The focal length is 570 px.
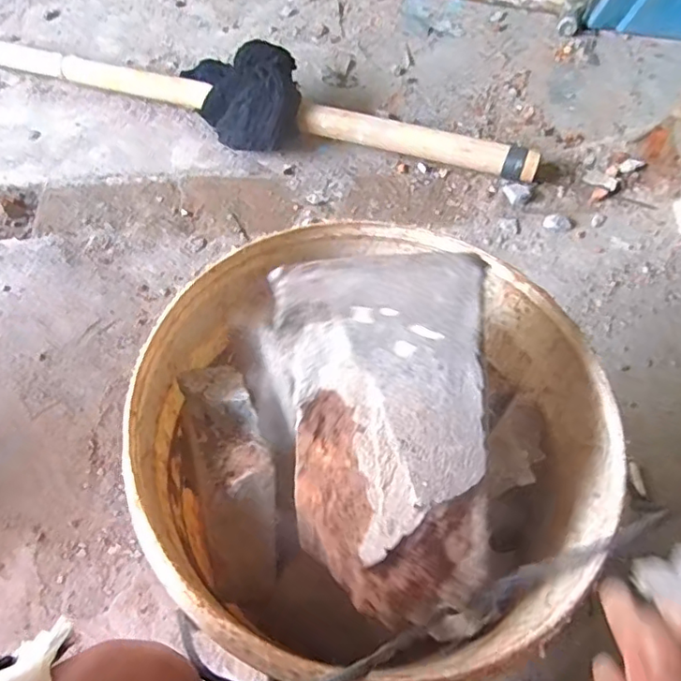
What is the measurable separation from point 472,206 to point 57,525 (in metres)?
0.73

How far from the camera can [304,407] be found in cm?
34.2

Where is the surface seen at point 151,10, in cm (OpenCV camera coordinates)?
(-38.3, -65.4, 115.8)

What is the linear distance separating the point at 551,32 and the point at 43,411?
1.11 m

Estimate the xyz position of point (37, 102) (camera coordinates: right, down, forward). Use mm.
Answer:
(-559, -434, 1027)

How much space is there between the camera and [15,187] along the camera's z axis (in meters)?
0.89

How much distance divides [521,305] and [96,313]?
593 mm

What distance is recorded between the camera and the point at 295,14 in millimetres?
1171

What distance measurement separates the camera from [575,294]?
83.7cm

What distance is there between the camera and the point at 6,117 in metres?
1.01

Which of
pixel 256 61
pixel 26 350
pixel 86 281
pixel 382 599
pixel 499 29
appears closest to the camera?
pixel 382 599

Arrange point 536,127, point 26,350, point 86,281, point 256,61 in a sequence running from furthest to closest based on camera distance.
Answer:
point 536,127, point 256,61, point 86,281, point 26,350

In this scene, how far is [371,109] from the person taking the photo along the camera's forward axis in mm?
1044

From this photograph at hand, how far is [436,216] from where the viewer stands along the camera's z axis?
0.91 meters

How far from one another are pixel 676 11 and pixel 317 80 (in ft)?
2.11

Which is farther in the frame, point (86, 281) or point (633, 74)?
point (633, 74)

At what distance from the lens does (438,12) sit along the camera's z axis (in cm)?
117.7

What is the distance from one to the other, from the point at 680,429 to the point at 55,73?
3.737ft

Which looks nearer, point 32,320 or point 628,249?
point 32,320

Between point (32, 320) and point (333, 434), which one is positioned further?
point (32, 320)

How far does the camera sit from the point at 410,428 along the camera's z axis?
0.32 meters

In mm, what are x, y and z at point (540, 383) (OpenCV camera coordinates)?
(146, 34, 440)

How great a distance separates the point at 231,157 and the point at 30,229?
347 mm
